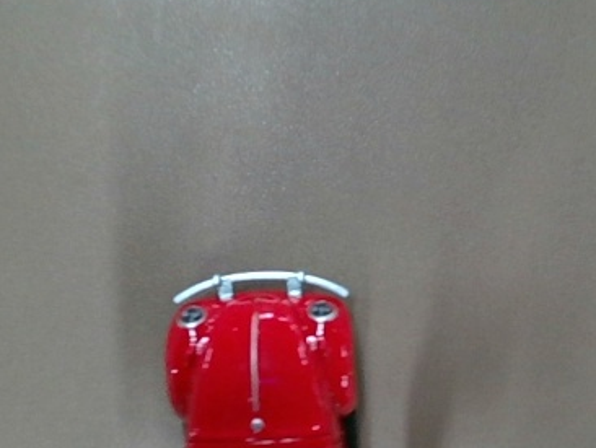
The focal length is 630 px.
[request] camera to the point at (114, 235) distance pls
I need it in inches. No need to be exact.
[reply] The camera is 7 inches from the point at (114, 235).
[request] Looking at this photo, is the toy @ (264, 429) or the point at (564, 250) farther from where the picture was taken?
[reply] Farther: the point at (564, 250)
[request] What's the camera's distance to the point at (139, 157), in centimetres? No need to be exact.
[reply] 17 centimetres.
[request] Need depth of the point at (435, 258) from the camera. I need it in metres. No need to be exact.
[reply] That's 0.16 metres.
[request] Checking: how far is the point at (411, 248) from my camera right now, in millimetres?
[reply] About 163 millimetres from the camera.
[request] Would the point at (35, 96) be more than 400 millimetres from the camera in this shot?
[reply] nope
